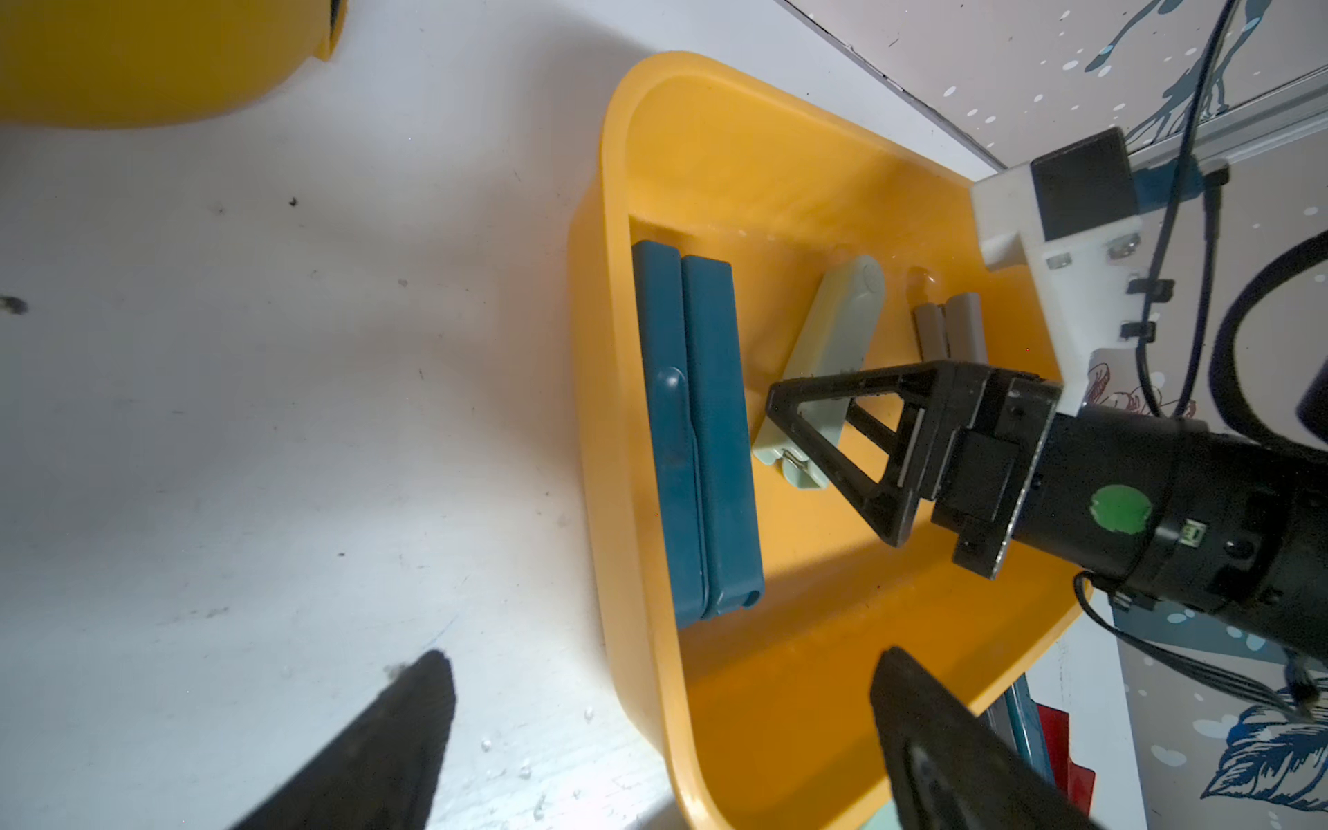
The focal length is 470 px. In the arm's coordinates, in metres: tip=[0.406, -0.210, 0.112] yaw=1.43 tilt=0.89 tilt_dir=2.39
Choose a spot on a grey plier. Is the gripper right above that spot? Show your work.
Grey plier: at (948, 324)
Where the gripper would land: (513, 601)
Gap right in the image ~ 0.281 m
Gap up in the image ~ 0.151 m
Image right, in the arm's axes = (cos(yaw), sin(yaw)) = (cos(1.43), sin(1.43)) = (0.140, 0.990)
Image up, in the arm's axes = (-sin(yaw), cos(yaw)) = (-0.990, 0.140)
Move = gap right * image right + gap up * image up = 0.281 * (0.140, 0.990) + 0.151 * (-0.990, 0.140) = (-0.110, 0.299) m
New position = tip + move = (0.406, -0.210) + (-0.110, 0.299) = (0.296, 0.089) m
Distance to move = sqrt((-0.110)**2 + 0.299**2) = 0.319 m
Lined up (within 0.02 m)? 0.319 >= 0.02, so no
